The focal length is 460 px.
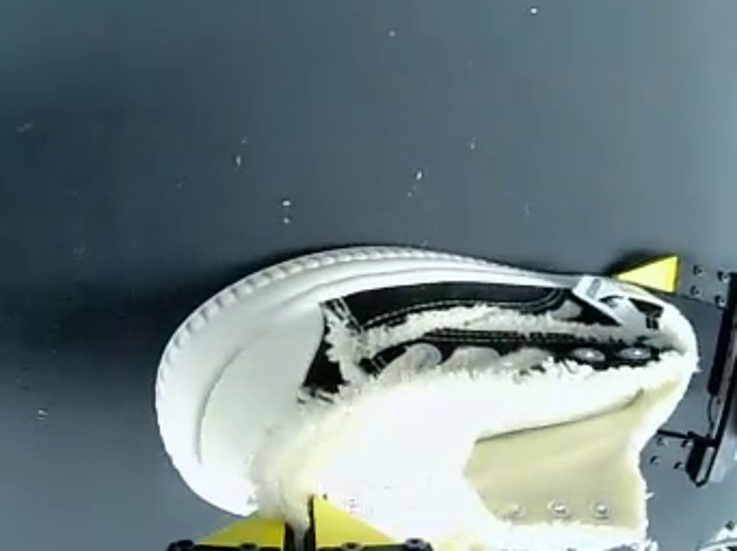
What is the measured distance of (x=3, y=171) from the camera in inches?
5.32

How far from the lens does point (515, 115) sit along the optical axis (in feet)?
0.66

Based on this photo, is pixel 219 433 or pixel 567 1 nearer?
pixel 219 433

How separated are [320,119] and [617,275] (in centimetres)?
17.9

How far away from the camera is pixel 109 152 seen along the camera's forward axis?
0.15 m

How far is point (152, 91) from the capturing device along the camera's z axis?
0.15m

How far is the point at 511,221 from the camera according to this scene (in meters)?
0.21

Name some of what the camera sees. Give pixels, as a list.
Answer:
- fleece tongue [353, 476]

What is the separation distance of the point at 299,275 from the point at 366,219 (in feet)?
0.13

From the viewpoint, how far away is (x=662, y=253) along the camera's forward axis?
25.0 cm

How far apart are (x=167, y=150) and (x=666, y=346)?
25.6 centimetres

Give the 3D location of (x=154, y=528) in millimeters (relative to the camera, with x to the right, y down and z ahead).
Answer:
(-97, 116, 171)

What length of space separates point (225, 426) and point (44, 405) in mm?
83

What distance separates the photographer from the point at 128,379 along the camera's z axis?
0.530 ft

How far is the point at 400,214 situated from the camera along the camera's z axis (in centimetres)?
19.0

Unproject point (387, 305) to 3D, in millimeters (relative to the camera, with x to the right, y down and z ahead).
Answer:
(7, 11, 165)
